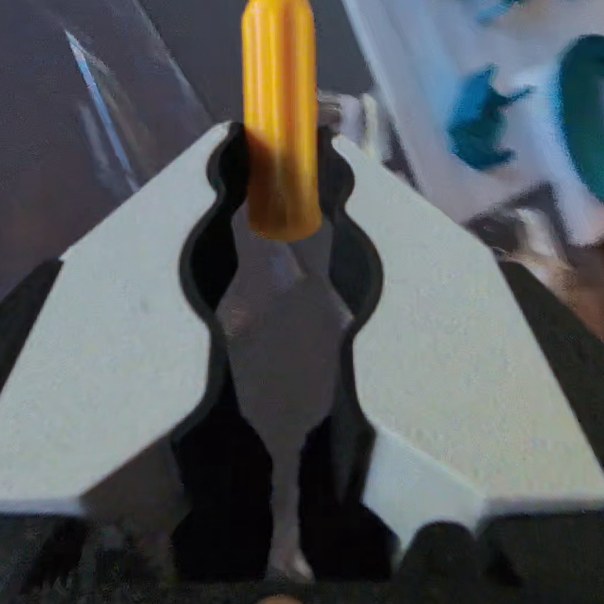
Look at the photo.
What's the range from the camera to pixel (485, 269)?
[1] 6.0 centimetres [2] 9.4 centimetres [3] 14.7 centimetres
2
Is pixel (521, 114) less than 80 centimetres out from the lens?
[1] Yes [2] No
1
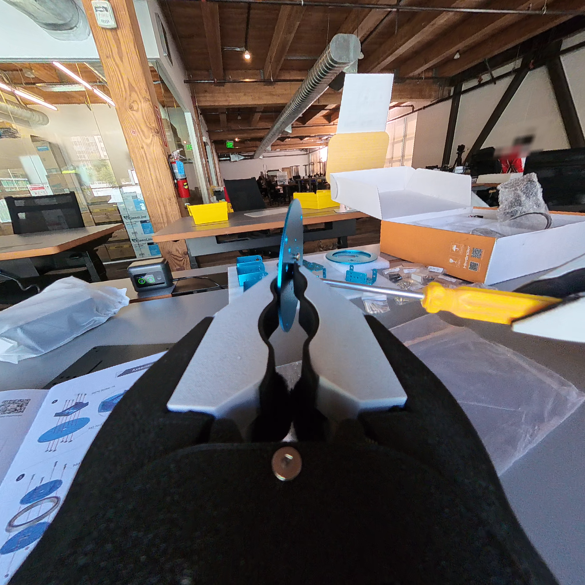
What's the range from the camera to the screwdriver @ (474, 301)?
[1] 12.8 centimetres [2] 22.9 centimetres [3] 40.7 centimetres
1
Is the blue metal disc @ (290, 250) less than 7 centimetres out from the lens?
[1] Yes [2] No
2
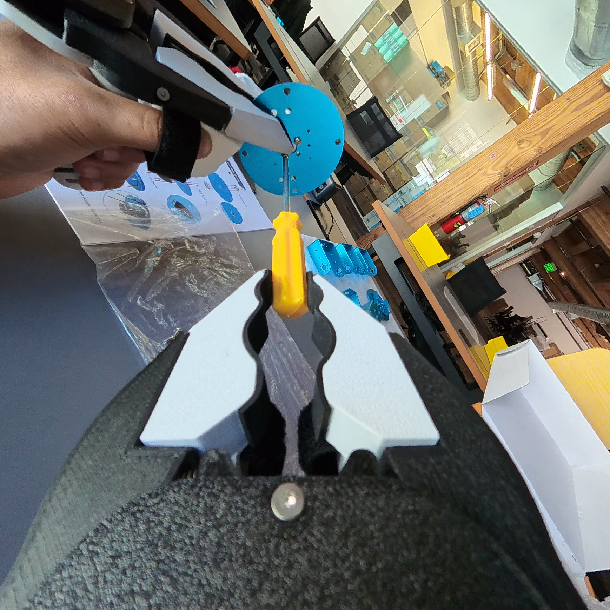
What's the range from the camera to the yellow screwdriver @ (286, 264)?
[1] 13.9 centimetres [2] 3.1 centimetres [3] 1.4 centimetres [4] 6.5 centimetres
1
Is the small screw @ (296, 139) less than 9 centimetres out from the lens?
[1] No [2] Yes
1
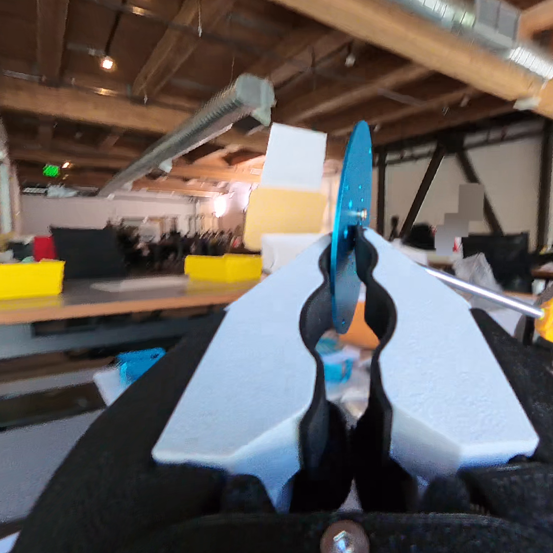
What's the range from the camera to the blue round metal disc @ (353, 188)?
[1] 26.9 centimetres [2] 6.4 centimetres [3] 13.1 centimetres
3
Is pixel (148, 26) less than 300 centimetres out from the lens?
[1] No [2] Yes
1
